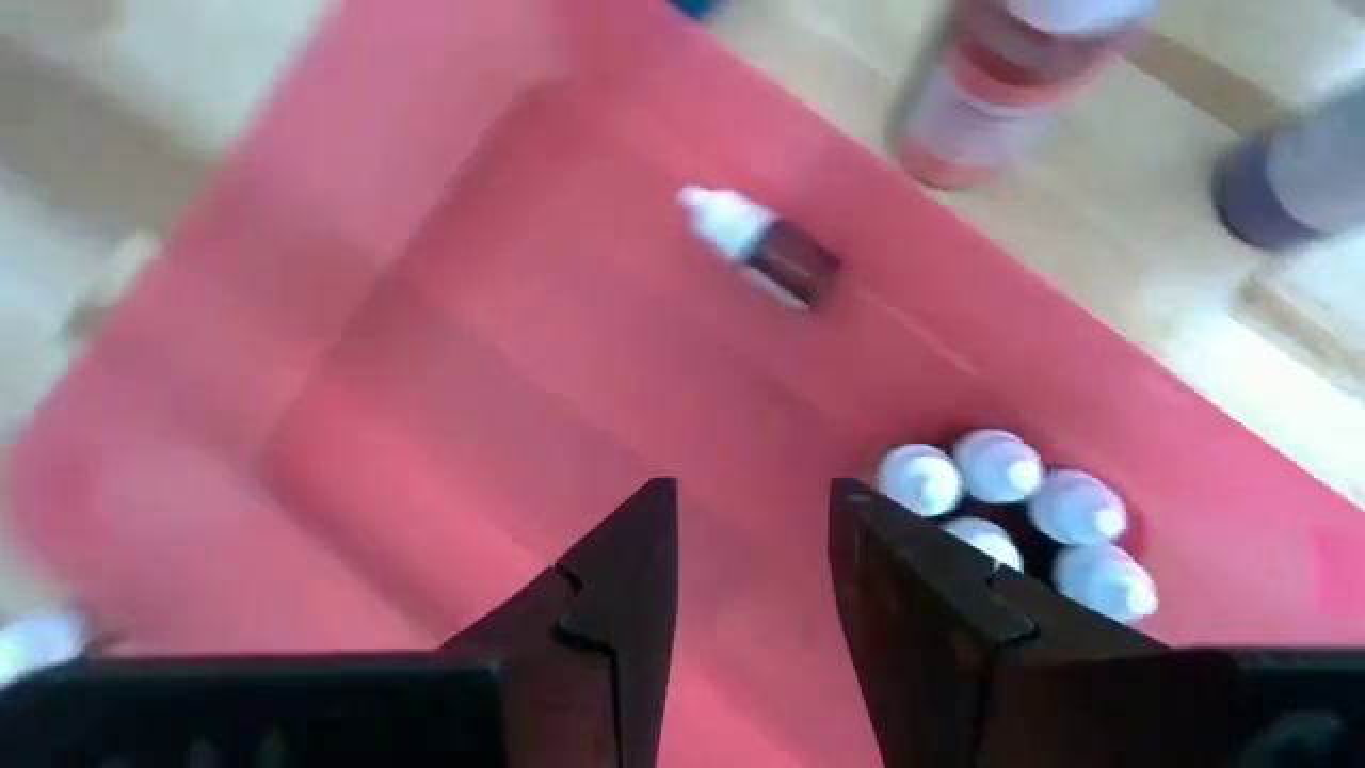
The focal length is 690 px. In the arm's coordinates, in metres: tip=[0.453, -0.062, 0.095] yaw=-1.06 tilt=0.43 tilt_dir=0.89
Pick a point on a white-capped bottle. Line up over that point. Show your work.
White-capped bottle: at (918, 472)
Where the gripper would land: (788, 462)
Gap right in the picture ≈ 0.032 m
Gap up in the picture ≈ 0.002 m
Picture right, in the arm's axes = (cos(yaw), sin(yaw)) = (cos(-1.06), sin(-1.06)) = (0.489, -0.872)
Picture up, in the arm's axes = (-sin(yaw), cos(yaw)) = (0.872, 0.489)
Move = gap right · picture right + gap up · picture up = 0.032 · (0.489, -0.872) + 0.002 · (0.872, 0.489) = (0.017, -0.027) m
Target = tip + move = (0.453, -0.062) + (0.017, -0.027) = (0.470, -0.089) m
Length of the move = √(0.017² + (-0.027)²) = 0.032 m
Lined up to begin with (within 0.02 m)? 0.032 ≥ 0.02, so no
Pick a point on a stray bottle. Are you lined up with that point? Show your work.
Stray bottle: at (790, 265)
Where the gripper would land: (788, 462)
Gap right in the picture ≈ 0.001 m
Gap up in the picture ≈ 0.055 m
Picture right, in the arm's axes = (cos(yaw), sin(yaw)) = (cos(-1.06), sin(-1.06)) = (0.489, -0.872)
Picture up, in the arm's axes = (-sin(yaw), cos(yaw)) = (0.872, 0.489)
Move = gap right · picture right + gap up · picture up = 0.001 · (0.489, -0.872) + 0.055 · (0.872, 0.489) = (0.048, 0.026) m
Target = tip + move = (0.453, -0.062) + (0.048, 0.026) = (0.501, -0.036) m
Length of the move = √(0.048² + 0.026²) = 0.055 m
Lined up (within 0.02 m)? 0.055 ≥ 0.02, so no
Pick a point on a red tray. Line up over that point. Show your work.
Red tray: at (434, 340)
Where the gripper would land: (788, 462)
Gap right in the picture ≈ -0.111 m
Gap up in the picture ≈ 0.038 m
Picture right, in the arm's axes = (cos(yaw), sin(yaw)) = (cos(-1.06), sin(-1.06)) = (0.489, -0.872)
Picture up, in the arm's axes = (-sin(yaw), cos(yaw)) = (0.872, 0.489)
Move = gap right · picture right + gap up · picture up = -0.111 · (0.489, -0.872) + 0.038 · (0.872, 0.489) = (-0.021, 0.115) m
Target = tip + move = (0.453, -0.062) + (-0.021, 0.115) = (0.432, 0.053) m
Length of the move = √((-0.021)² + 0.115²) = 0.117 m
Lined up to begin with (within 0.02 m)? 0.117 ≥ 0.02, so no
